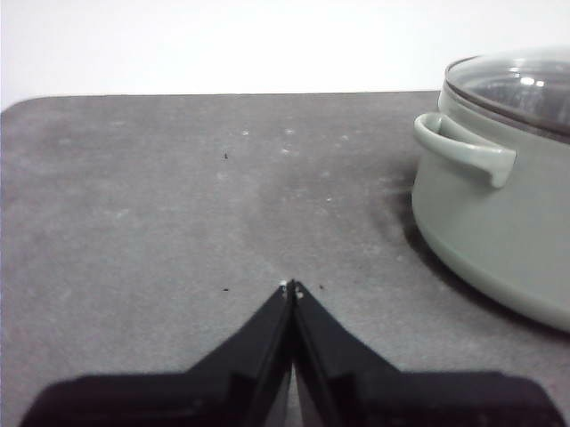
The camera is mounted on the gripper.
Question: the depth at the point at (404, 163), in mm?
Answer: 500 mm

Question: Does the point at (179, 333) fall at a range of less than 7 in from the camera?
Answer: No

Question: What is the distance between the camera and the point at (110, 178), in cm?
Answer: 44.2 cm

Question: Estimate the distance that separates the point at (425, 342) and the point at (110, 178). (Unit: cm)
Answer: 35.6 cm

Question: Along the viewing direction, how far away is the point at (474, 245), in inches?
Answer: 10.8 in

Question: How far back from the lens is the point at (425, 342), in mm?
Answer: 267 mm

